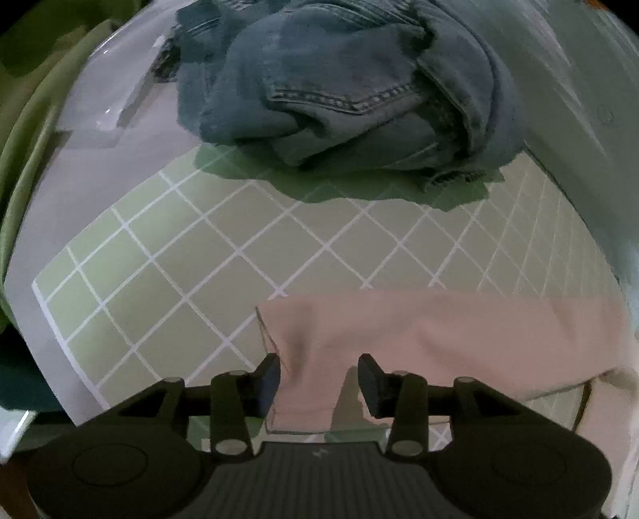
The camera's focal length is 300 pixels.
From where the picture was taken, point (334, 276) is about 20cm away.
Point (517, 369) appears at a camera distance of 21cm.
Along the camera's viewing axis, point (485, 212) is 26cm out.
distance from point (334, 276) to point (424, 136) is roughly 13cm
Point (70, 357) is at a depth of 15cm.
